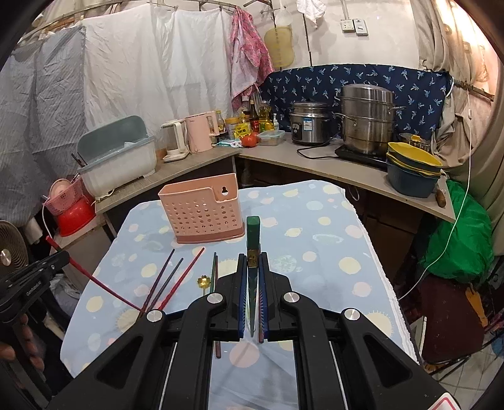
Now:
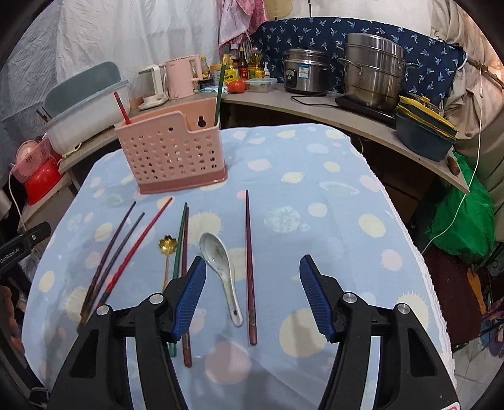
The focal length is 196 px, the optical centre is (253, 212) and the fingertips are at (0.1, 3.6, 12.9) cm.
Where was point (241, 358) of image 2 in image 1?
[253, 351]
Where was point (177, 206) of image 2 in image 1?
[208, 254]
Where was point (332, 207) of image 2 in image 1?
[320, 253]
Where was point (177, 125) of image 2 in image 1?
[208, 196]
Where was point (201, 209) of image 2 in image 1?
[226, 257]
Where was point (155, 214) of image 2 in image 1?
[192, 260]
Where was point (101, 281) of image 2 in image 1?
[151, 305]
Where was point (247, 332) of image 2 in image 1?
[257, 335]
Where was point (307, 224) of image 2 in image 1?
[301, 267]
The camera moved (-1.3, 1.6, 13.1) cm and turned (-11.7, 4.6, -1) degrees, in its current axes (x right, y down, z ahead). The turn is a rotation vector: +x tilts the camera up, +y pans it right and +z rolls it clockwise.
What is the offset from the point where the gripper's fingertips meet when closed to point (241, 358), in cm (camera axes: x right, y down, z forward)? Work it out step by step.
Match in image 1: (253, 351)
Lens distortion: too large to triangulate
Estimated depth ≈ 15.3 cm
Right of the camera ≈ -1.2 cm
Down from the camera ≈ 14.4 cm
From the fingertips = (right, down, depth) - fingertips = (-1.2, 14.4, 15.3) - (0.1, 3.6, 12.9) = (-1.3, 10.8, 2.4) cm
Would closing now pinch that exact spot? no
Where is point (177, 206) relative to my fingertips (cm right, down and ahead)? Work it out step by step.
Match in image 1: (208, 254)
Lens distortion: too large to triangulate
Estimated depth ≈ 32.1 cm
Right of the camera ≈ -13.2 cm
Down from the camera ≈ -1.0 cm
From the fingertips = (right, down, depth) - fingertips = (-13.2, -1.0, 32.1) - (0.1, 3.6, 12.9) = (-13.3, -4.6, 19.2) cm
Would closing now pinch that exact spot? no
